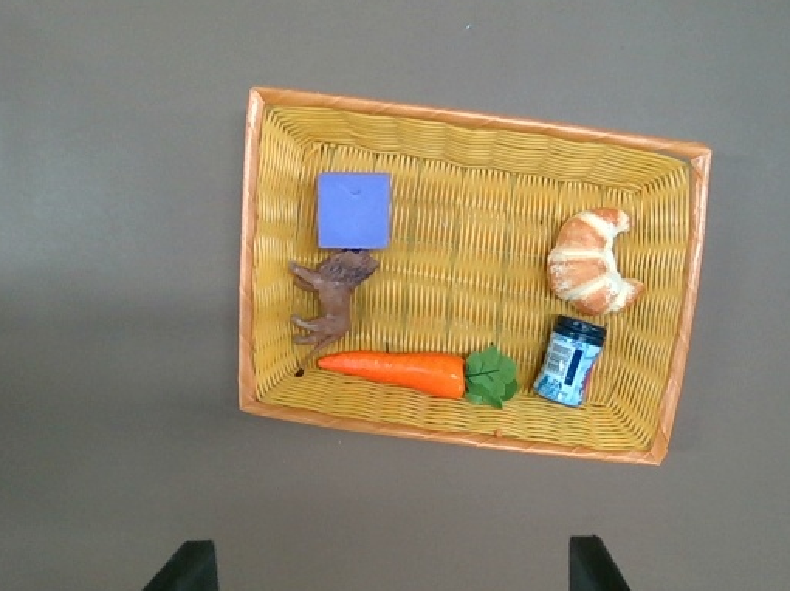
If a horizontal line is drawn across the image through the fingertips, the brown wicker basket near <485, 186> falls above it.
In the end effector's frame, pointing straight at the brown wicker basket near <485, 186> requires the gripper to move up.
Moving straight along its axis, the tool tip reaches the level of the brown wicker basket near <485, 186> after 0.421 metres.
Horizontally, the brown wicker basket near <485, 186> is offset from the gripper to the right.
